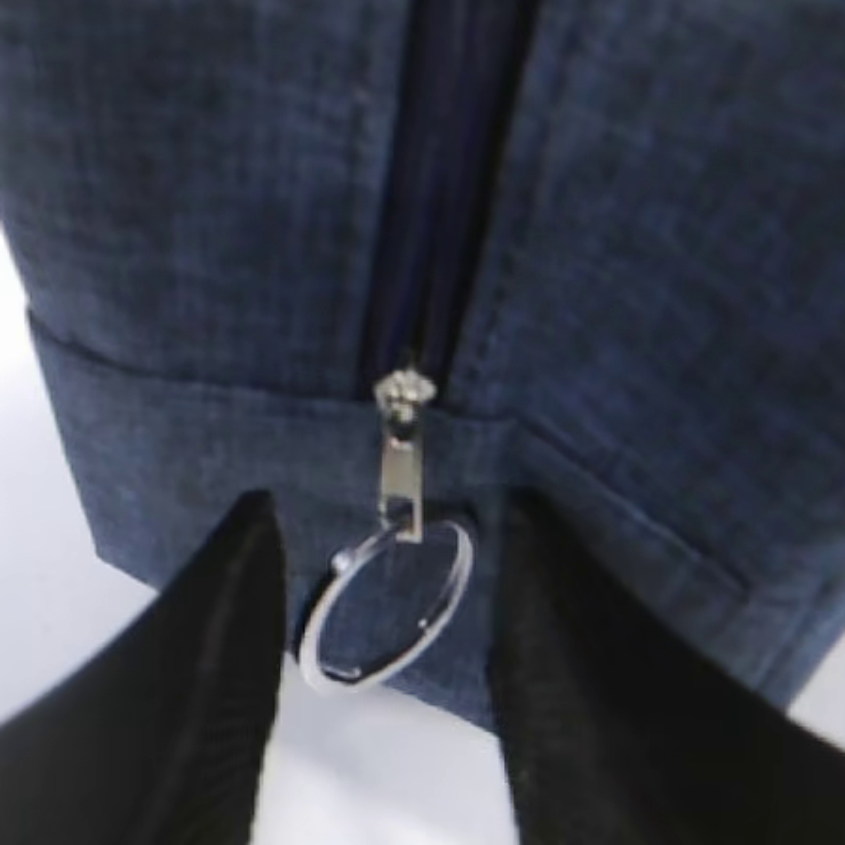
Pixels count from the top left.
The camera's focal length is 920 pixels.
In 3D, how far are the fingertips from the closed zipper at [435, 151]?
5.9 centimetres in a straight line.
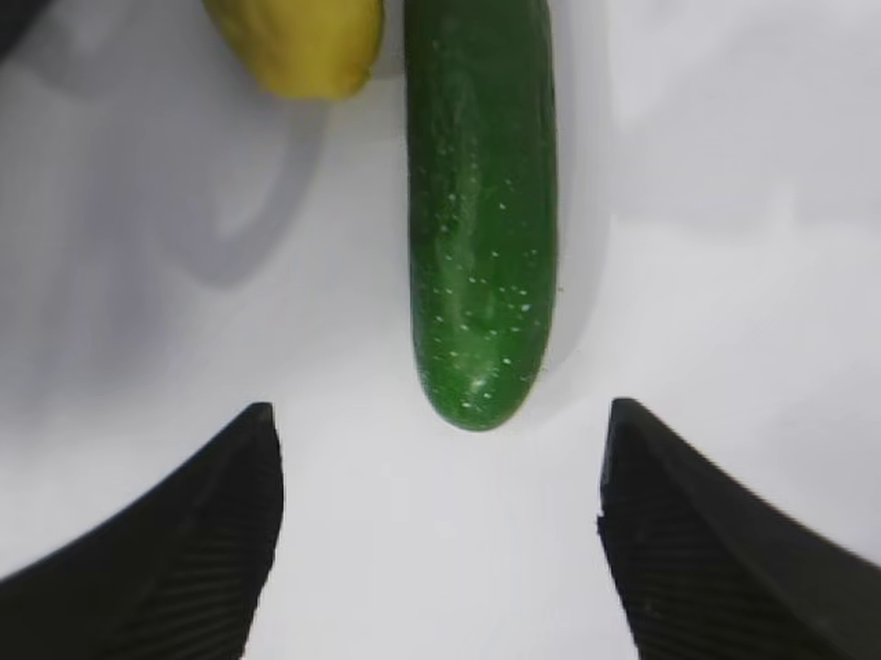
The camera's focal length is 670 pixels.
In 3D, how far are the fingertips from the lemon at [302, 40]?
12.4 centimetres in a straight line.
